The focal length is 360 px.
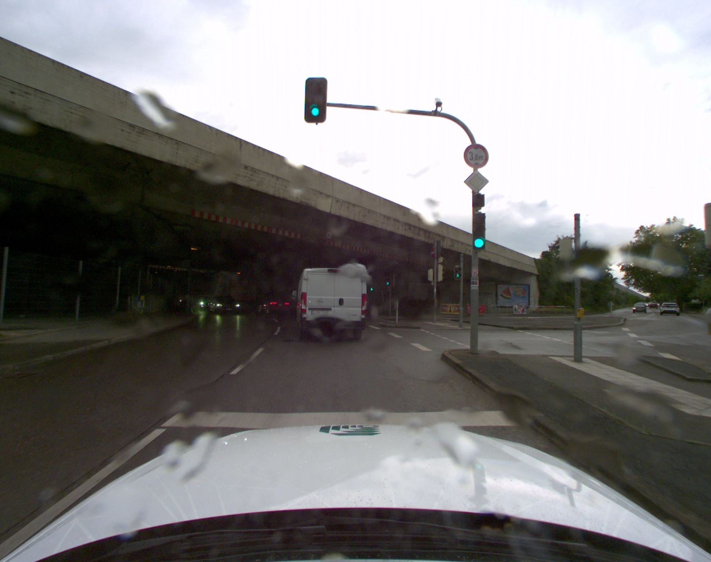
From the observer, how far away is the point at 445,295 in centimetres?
4428

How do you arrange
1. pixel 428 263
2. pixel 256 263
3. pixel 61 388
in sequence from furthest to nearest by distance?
1. pixel 256 263
2. pixel 428 263
3. pixel 61 388

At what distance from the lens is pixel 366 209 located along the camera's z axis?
19.3 metres

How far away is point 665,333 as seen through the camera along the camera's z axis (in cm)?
1522

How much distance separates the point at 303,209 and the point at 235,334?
730cm

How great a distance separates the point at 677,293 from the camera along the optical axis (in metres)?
78.1

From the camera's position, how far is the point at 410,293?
44.6 meters

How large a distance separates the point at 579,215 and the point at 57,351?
1221cm

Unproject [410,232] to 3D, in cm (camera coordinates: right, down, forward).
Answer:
(340, -295, 2264)

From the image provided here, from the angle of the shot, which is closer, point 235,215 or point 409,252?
point 235,215

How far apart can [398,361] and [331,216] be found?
39.6 ft

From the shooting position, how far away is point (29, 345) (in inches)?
328

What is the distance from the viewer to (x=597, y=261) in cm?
5834

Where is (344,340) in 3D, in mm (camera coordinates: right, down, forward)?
(-351, 1782, 11023)

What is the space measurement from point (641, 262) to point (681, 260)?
5.49 m

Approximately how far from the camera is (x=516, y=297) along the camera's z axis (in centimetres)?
4345

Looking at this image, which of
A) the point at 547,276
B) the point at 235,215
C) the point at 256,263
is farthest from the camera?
the point at 547,276

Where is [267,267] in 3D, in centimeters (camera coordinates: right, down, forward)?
(-878, -136, 3597)

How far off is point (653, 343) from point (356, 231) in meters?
14.4

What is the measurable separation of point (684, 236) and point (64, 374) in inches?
3680

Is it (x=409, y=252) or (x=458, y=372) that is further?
(x=409, y=252)

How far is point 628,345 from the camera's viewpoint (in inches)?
439

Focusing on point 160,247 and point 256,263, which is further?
point 256,263
